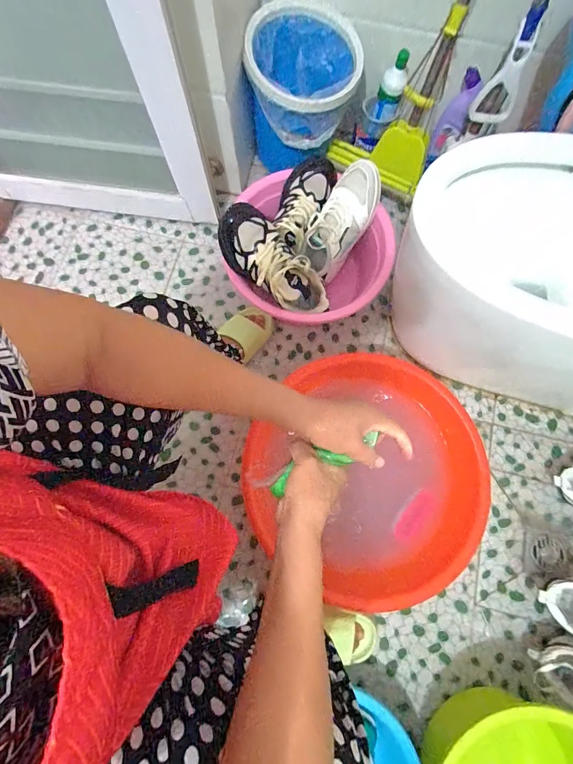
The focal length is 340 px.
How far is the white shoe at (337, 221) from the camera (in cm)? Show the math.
Edge pixels: (375, 165), (312, 269)
Physical size across the line of sight ≈ 28.9 cm
Size in pixels = √((375 − 312)² + (269 − 165)²) = 122 px
Distance from the camera = focal length × physical size / size in pixels = 340 × 28.9 / 122 = 80.5 cm
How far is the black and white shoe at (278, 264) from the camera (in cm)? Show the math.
Edge pixels: (234, 203), (302, 311)
Physical size across the line of sight ≈ 26.9 cm
Size in pixels = √((302 − 234)² + (311 − 203)²) = 128 px
Distance from the camera = focal length × physical size / size in pixels = 340 × 26.9 / 128 = 71.5 cm
